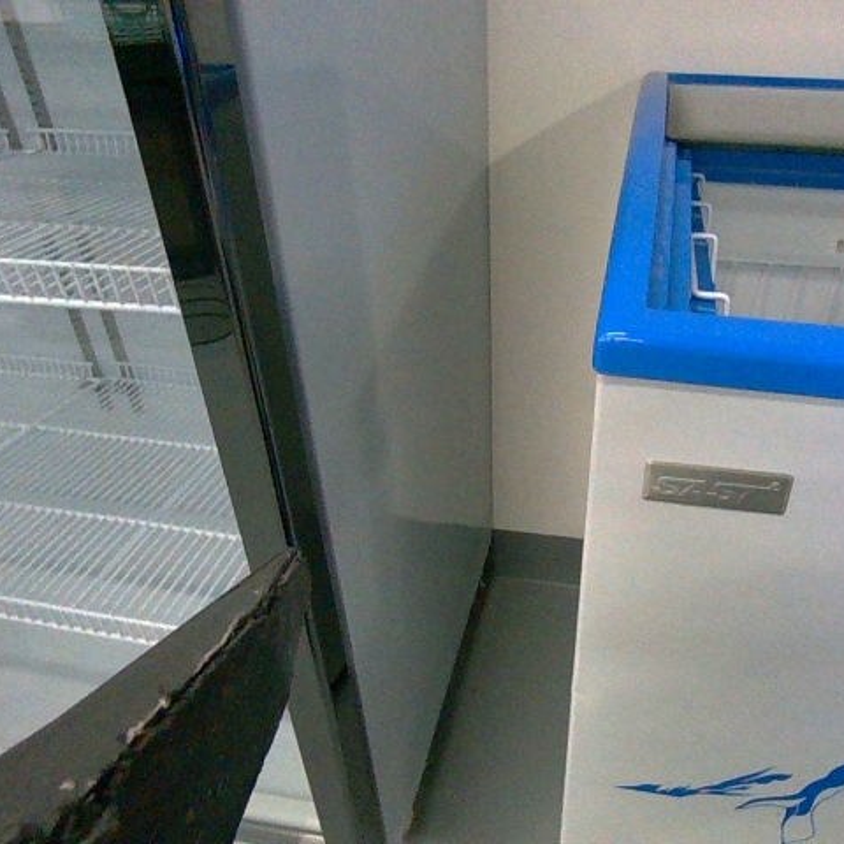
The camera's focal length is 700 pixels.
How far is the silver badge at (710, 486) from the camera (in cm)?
32.6
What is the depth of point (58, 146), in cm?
73.4
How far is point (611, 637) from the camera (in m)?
0.395
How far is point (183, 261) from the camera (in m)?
0.338
